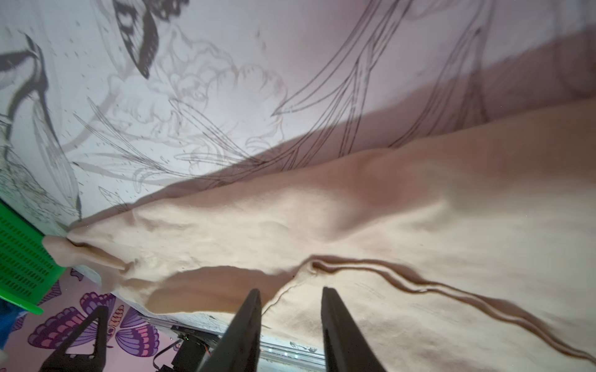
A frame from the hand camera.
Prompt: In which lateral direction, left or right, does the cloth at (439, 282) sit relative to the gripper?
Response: Right.

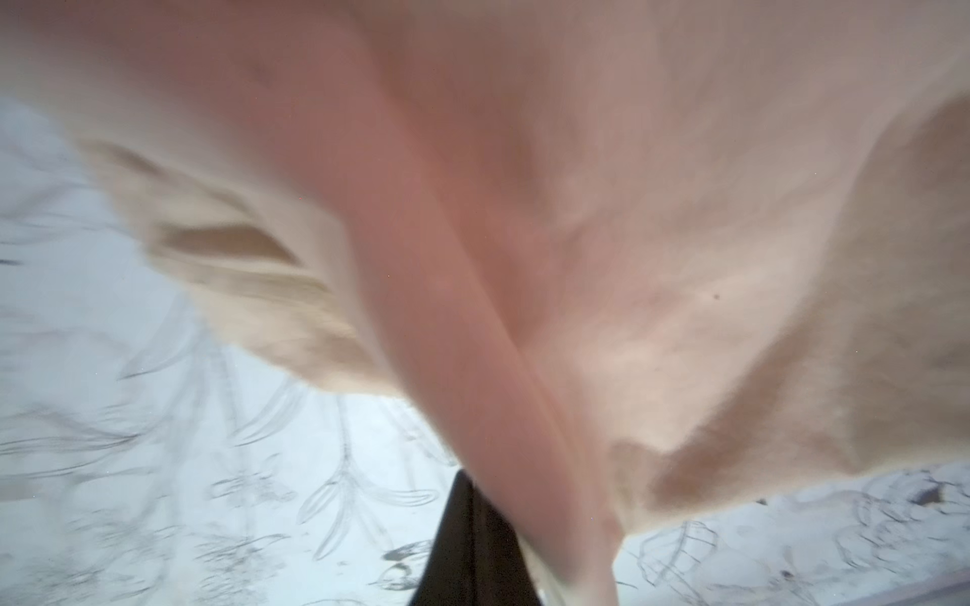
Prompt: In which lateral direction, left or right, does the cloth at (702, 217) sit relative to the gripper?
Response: Right.

